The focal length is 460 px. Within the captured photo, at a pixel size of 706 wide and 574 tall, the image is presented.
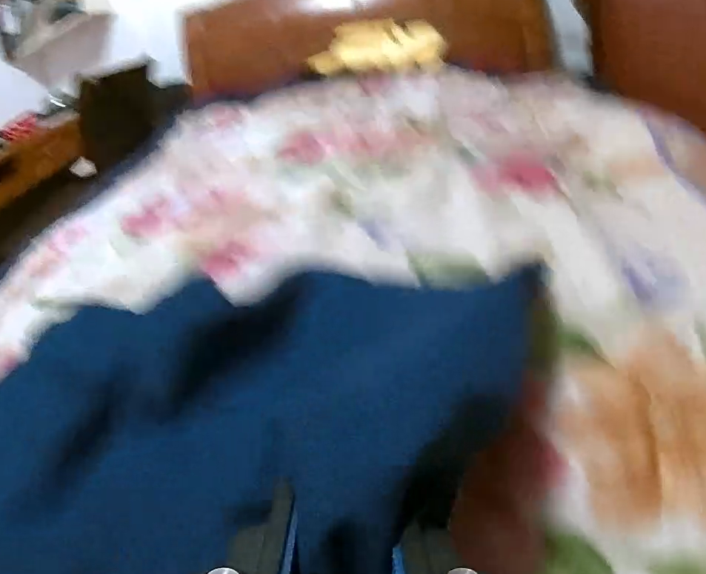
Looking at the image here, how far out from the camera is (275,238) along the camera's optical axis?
1.639 feet

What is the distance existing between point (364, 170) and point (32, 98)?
2.099 metres

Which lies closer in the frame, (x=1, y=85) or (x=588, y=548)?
(x=588, y=548)

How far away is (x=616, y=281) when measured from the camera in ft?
1.085

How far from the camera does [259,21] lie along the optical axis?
5.234 ft

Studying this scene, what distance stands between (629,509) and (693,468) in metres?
0.051

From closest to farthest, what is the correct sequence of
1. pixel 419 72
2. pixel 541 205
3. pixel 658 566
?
1. pixel 658 566
2. pixel 541 205
3. pixel 419 72

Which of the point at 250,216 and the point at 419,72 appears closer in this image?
the point at 250,216

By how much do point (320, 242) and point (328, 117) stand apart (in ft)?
2.595

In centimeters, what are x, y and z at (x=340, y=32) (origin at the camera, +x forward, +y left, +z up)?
(150.6, 4.1, 95.1)

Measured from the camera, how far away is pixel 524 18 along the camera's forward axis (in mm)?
1467

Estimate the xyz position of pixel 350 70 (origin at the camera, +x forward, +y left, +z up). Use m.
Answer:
(1.460, 0.005, 0.753)

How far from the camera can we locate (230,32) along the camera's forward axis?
5.330 feet

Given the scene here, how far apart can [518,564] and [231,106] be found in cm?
166.1

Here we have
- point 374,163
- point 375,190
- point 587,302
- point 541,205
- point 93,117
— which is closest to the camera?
point 587,302

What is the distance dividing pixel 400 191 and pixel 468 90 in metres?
0.867

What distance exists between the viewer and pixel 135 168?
3.769 feet

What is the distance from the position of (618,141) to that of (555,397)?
49.1cm

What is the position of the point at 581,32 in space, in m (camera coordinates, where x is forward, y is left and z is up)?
(1.511, -0.922, 1.098)

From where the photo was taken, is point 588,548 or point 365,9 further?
point 365,9

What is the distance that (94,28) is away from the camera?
1.665 m

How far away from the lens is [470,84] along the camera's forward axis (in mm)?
1306

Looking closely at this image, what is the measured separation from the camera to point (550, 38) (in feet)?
5.012
